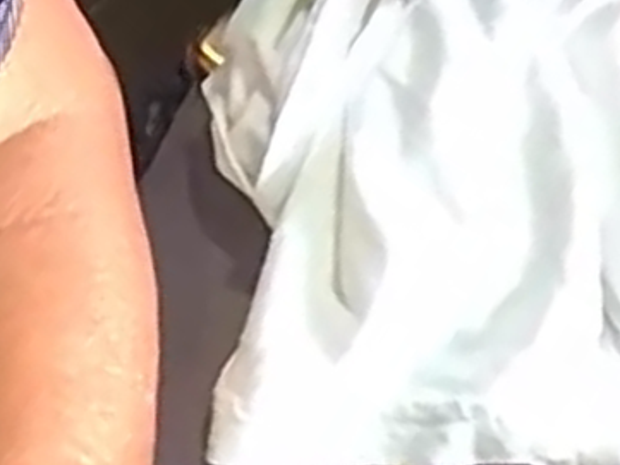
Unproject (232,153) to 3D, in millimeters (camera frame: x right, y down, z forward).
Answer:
(-20, -20, 329)

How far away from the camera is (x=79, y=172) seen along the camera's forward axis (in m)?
0.295

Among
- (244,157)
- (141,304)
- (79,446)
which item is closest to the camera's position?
(79,446)

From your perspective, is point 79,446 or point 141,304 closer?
point 79,446

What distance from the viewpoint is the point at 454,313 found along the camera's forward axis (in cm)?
29.7

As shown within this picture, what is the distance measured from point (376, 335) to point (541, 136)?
60 millimetres

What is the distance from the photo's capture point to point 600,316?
0.305 meters

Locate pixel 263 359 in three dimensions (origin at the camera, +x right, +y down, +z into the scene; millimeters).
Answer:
(-11, 29, 297)

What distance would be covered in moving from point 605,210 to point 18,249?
132 mm

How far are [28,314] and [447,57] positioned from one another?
113 millimetres

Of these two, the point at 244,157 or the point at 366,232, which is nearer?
the point at 366,232

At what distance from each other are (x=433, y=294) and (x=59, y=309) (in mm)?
85

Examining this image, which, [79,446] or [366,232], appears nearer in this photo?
[79,446]

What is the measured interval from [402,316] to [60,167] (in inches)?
3.39

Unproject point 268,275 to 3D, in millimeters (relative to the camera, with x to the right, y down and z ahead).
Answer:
(-10, 10, 308)

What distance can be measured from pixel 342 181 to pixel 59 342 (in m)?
0.077

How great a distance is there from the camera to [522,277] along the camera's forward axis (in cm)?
29.4

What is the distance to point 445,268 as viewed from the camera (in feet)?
0.974

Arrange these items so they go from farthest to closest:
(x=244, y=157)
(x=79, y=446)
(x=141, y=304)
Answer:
(x=244, y=157)
(x=141, y=304)
(x=79, y=446)

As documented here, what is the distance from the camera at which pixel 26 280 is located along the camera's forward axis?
0.915ft

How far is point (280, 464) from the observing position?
30.0 cm

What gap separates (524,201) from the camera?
29.4 cm

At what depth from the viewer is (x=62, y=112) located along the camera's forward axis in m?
0.298
